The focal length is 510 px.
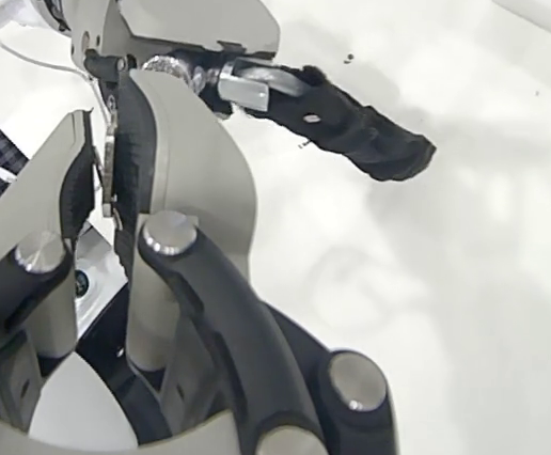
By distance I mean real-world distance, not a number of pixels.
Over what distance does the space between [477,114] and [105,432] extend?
0.427 m

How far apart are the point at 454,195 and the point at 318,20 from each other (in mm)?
182

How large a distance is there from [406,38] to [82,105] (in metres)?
0.341

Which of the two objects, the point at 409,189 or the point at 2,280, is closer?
the point at 2,280

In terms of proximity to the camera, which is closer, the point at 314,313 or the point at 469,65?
the point at 469,65

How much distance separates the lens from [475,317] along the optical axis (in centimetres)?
45.6

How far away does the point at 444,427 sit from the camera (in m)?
0.471

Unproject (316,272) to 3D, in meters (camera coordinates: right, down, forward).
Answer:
(0.031, 0.038, 0.487)

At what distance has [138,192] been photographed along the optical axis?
0.354 feet

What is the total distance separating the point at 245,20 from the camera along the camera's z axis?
17.6 cm

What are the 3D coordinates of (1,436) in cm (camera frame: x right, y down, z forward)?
(-3.2, 2.6, 6.1)

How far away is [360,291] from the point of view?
0.478 m

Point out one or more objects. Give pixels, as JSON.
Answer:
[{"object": "black cable", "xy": [362, 136]}]

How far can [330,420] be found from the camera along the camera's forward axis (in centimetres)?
7.7

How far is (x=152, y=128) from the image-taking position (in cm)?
10.3

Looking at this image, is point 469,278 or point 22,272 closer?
point 22,272

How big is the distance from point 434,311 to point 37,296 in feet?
1.379

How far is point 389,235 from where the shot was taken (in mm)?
467
